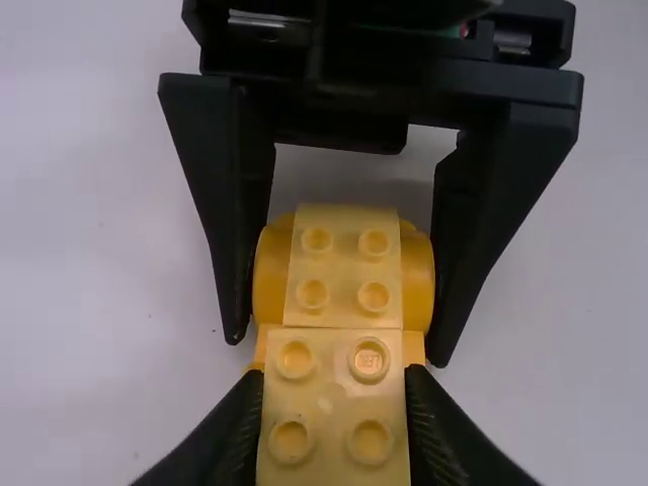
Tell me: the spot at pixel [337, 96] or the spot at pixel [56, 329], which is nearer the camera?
The spot at pixel [337, 96] is closer to the camera.
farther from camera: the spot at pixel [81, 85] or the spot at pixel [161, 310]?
The spot at pixel [81, 85] is the more distant one.
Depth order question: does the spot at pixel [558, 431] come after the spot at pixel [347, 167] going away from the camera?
No
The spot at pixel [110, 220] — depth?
Depth: 6.5 in.
